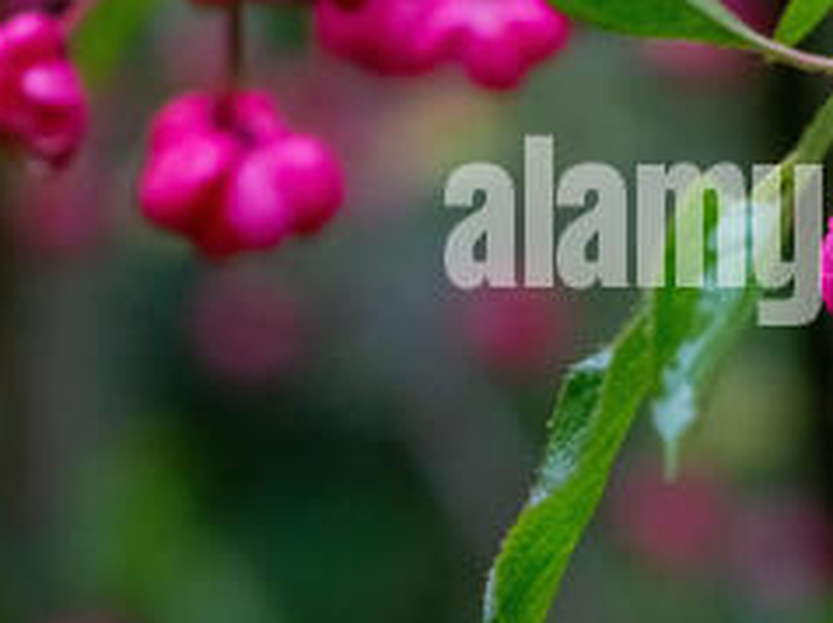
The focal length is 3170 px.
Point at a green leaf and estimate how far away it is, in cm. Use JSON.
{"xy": [558, 516], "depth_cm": 20.4}
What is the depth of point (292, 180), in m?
0.260
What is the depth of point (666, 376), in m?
0.192
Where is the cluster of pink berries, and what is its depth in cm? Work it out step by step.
Position in the image: (236, 173)
Opposite edges: (148, 155), (341, 197)
Span in the image = √((341 − 148)² + (197 − 155)²) = 198 px
Real span ≈ 1.6 cm
Distance from the camera = focal length × real span / span in the image = 3170 × 1.6 / 198 = 25.6 cm
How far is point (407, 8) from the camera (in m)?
0.268
